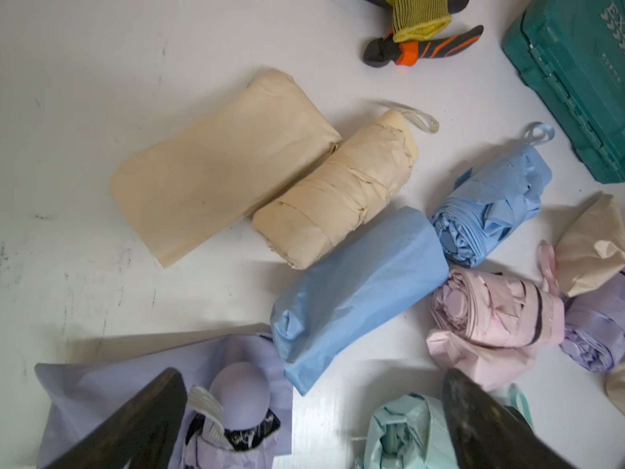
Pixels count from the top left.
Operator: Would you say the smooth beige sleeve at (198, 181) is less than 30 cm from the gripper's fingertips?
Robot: yep
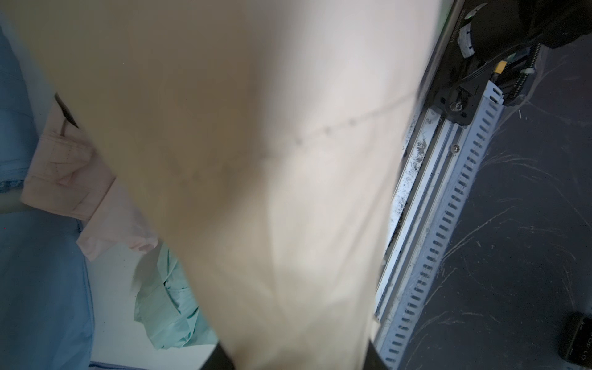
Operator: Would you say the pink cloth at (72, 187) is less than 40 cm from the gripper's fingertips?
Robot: yep
